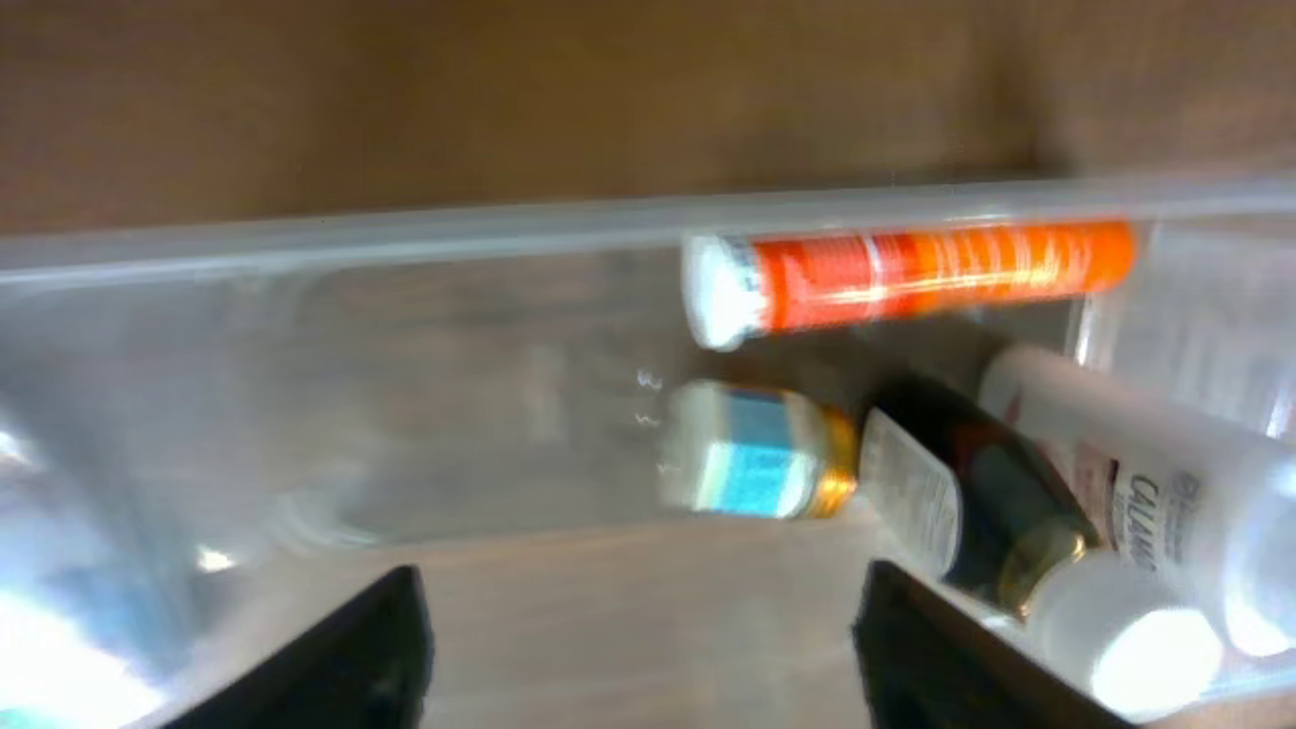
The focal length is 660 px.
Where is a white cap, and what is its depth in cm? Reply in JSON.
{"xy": [721, 286], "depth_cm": 18.5}
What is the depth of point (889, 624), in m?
0.08
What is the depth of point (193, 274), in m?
0.19
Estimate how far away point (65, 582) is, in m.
0.21
